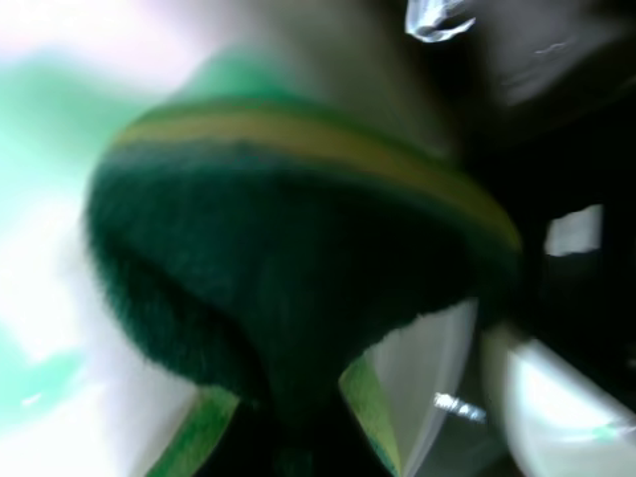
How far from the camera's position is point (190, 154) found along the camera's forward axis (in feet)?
0.324

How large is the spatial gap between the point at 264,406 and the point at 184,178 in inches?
2.14

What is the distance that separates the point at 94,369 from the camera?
0.348 ft

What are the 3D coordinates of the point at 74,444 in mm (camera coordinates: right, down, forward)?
(-64, 54, 109)

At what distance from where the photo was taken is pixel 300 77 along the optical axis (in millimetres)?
107

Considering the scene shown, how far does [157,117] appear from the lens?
0.095 meters

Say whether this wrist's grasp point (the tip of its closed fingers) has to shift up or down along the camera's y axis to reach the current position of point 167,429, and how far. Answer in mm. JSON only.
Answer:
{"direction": "down", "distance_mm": 19}

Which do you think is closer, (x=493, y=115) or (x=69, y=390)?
(x=69, y=390)

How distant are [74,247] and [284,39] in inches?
2.71

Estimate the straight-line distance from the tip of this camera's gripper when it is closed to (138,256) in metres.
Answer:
0.048

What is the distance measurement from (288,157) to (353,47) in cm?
3.3

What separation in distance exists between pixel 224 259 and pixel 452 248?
59 mm

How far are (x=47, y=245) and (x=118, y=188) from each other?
0.066 feet

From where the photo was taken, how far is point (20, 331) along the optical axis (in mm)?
96

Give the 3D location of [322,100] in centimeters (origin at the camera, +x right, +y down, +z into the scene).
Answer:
(0.1, -3.6, 11.2)

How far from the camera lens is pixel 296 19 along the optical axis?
0.097 metres

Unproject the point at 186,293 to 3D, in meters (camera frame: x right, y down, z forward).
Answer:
(-0.033, 0.014, 0.104)

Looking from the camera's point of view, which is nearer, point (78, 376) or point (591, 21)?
point (78, 376)

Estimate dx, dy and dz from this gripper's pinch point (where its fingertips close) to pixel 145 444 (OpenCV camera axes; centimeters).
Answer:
(-4.2, 2.3, 2.2)

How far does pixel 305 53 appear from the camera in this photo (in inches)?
4.18

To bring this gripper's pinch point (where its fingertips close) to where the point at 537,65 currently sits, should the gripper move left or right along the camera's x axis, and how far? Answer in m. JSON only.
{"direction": "right", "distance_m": 0.071}

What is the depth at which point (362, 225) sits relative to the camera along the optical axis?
11.2 cm

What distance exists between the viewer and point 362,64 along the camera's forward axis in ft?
0.373
